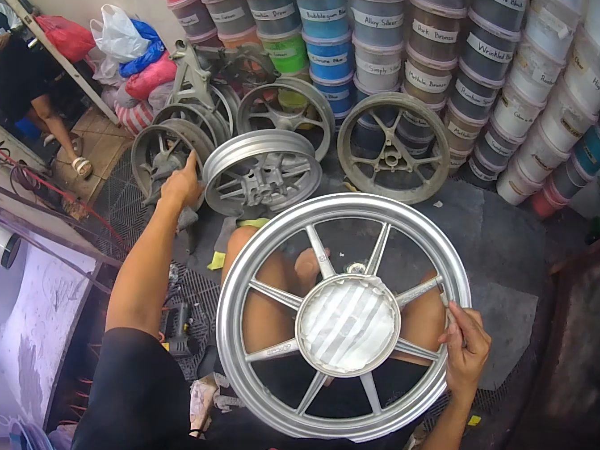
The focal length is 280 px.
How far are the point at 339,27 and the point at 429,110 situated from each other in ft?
1.178

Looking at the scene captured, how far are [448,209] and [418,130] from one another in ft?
1.007

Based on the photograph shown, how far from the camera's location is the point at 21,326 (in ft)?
2.075

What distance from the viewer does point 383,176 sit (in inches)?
42.89

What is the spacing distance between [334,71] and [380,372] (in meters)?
0.858

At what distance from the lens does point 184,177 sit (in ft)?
1.630

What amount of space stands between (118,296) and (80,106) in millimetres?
2270

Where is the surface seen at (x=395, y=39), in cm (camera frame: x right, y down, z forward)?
(29.6, -51.1, 61.3)

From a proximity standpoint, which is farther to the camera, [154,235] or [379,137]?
[379,137]

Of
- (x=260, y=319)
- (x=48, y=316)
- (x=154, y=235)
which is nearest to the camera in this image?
(x=154, y=235)

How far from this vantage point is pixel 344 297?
1.282 ft

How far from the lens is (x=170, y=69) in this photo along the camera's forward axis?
1.034m

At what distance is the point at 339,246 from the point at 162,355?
75.3 centimetres

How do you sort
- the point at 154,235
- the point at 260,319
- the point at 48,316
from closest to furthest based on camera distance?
the point at 154,235 → the point at 260,319 → the point at 48,316

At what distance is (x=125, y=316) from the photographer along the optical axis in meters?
0.270

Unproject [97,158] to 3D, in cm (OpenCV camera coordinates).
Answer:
(-126.0, -41.7, 134.5)

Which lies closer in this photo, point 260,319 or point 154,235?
point 154,235

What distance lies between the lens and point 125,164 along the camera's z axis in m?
1.246

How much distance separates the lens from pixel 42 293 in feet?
2.283

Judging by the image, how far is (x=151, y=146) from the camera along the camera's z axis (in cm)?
97.2

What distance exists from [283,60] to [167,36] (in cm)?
52.7

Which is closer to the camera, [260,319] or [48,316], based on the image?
[260,319]

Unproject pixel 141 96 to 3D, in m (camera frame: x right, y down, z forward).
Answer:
(-0.777, -0.654, 1.102)
